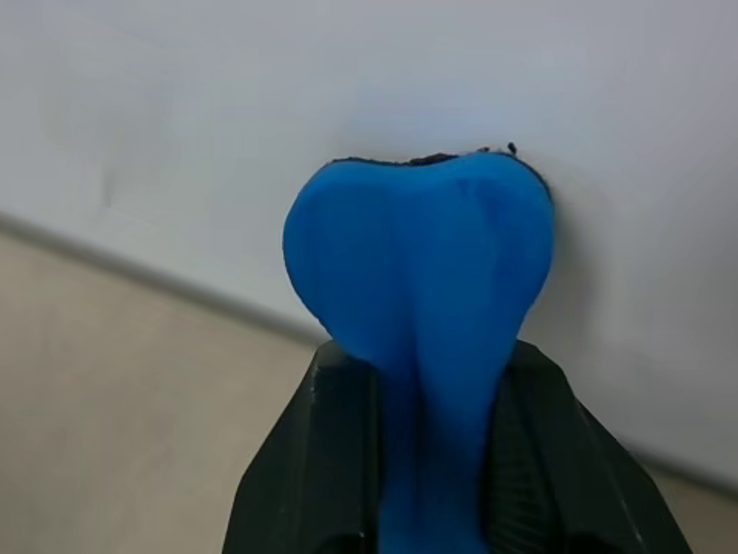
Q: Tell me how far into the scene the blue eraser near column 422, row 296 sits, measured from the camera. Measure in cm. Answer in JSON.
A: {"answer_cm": 7.4}
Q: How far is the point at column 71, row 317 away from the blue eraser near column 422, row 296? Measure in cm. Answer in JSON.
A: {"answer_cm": 10.0}
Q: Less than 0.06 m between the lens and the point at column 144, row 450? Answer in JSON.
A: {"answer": false}
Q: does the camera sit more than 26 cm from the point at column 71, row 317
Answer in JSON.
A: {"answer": false}
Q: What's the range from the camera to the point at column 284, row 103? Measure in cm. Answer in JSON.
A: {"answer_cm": 9.4}
